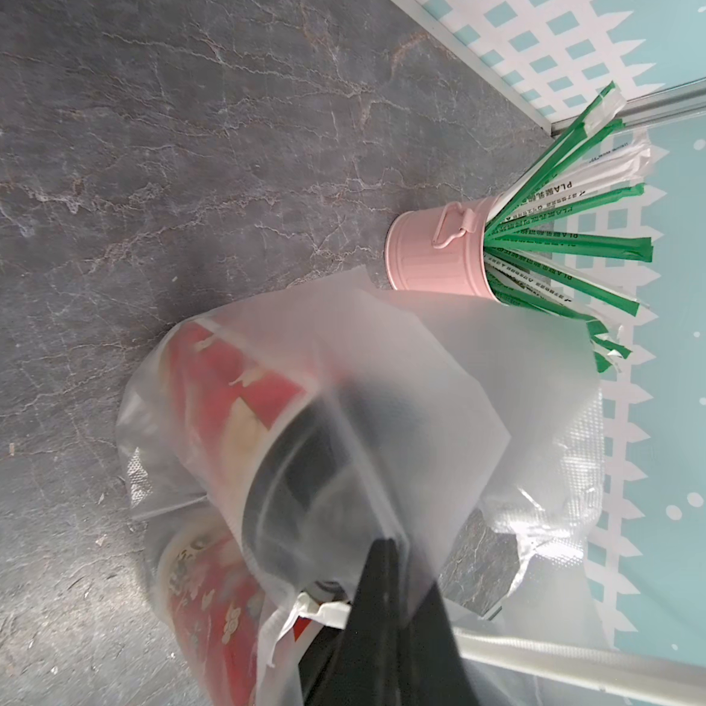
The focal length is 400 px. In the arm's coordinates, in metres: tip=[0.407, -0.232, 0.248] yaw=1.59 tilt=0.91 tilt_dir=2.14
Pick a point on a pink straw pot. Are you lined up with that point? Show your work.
Pink straw pot: at (432, 238)
Spot straight below the gripper: (119, 412)
Error right in the picture: about 0.225 m
Error up in the picture: about 0.121 m
Picture right, in the arm's axes = (cos(yaw), sin(yaw)) = (cos(1.59), sin(1.59)) = (-0.019, 1.000)
Picture up, in the arm's axes = (-sin(yaw), cos(yaw)) = (-1.000, -0.019)
Move = error right * picture right + error up * picture up = 0.225 * (-0.019, 1.000) + 0.121 * (-1.000, -0.019) = (-0.125, 0.223) m
New position = tip + move = (0.407, -0.232) + (-0.125, 0.223) = (0.282, -0.009) m
Length of the move = sqrt((-0.125)^2 + 0.223^2) = 0.256 m
Lined up (within 0.02 m)? 0.256 >= 0.02, so no
